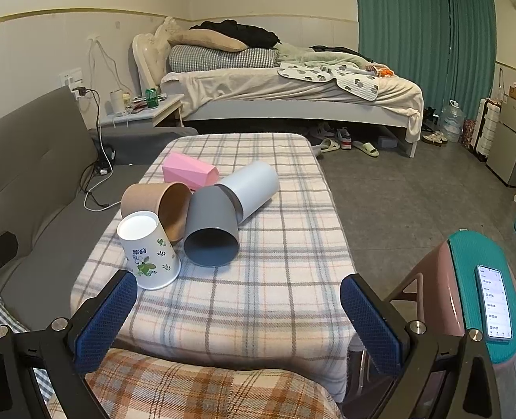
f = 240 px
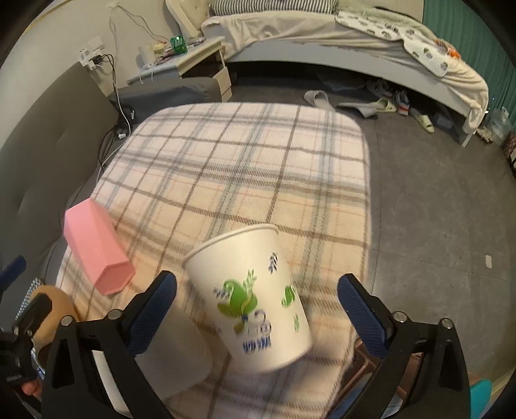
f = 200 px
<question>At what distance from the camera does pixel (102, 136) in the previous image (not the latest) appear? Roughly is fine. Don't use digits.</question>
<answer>ninety-five centimetres</answer>
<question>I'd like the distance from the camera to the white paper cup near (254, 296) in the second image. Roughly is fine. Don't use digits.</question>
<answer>ten centimetres</answer>
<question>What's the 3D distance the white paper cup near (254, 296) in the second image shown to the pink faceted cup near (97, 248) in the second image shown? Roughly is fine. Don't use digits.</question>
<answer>fifteen centimetres</answer>
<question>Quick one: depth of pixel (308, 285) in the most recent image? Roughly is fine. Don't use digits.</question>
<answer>fifteen centimetres</answer>
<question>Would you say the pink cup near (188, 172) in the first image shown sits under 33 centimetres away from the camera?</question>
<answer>no</answer>
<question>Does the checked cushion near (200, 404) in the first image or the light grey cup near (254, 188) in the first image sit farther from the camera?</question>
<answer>the light grey cup</answer>
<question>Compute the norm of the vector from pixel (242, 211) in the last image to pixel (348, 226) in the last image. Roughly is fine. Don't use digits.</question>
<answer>ten centimetres</answer>
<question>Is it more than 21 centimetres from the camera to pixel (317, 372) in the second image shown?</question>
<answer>no</answer>
